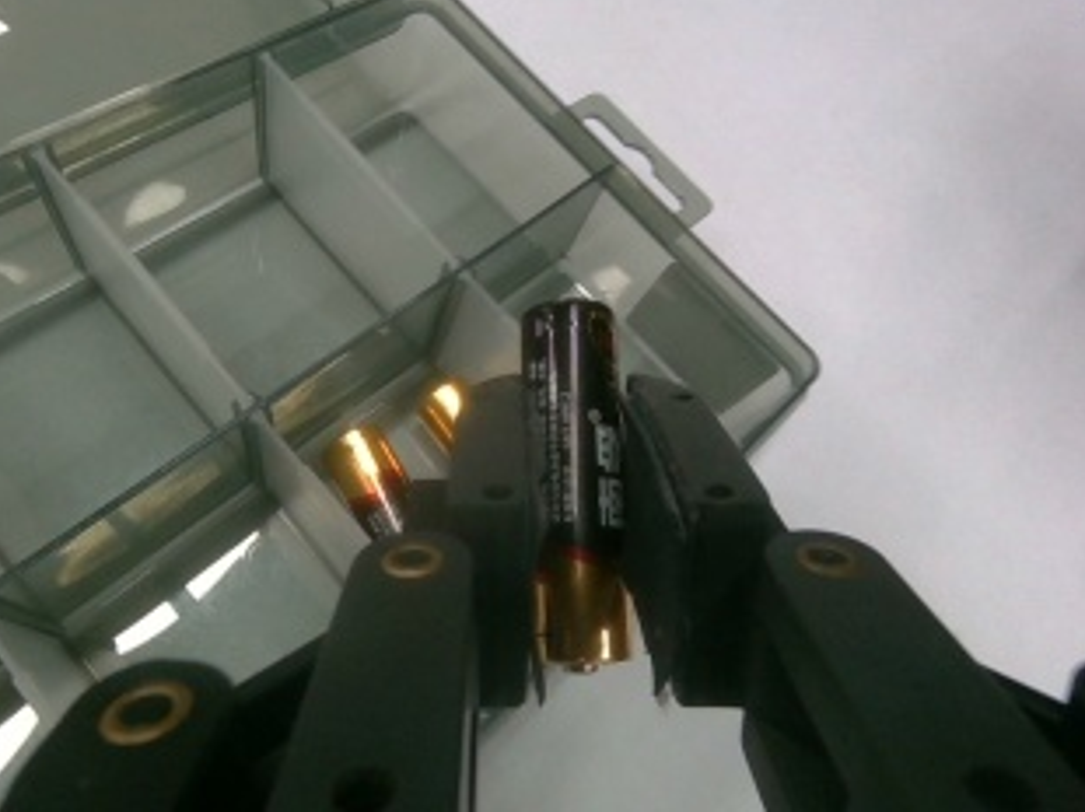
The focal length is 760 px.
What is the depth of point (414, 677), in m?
0.056
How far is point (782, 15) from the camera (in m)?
0.274
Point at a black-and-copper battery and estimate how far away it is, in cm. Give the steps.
Position in the image: (568, 365)
Edge pixels: (567, 301), (587, 668)
Size in pixels = sqrt((587 - 567)**2 + (668 - 301)**2) = 368 px
Actual size ~ 4.4 cm
Distance = focal length * actual size / size in pixels = 760 * 4.4 / 368 = 9.1 cm
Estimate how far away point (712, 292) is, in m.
0.171
